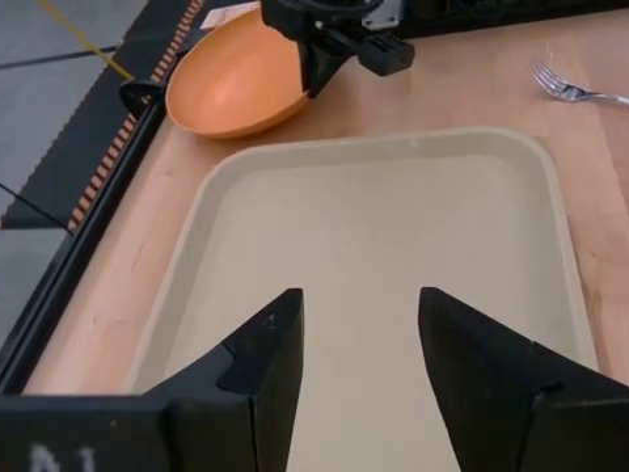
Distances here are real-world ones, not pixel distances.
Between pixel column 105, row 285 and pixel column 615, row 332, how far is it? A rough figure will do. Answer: Approx. 48 centimeters.
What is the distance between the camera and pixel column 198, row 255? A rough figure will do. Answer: Approx. 45 centimeters.
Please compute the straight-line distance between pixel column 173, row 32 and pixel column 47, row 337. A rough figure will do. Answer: Approx. 301 centimeters.
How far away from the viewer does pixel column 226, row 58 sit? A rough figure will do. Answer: Approx. 65 centimeters.
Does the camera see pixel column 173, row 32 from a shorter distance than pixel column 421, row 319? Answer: No.
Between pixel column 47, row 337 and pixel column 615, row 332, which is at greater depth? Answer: Pixel column 47, row 337.
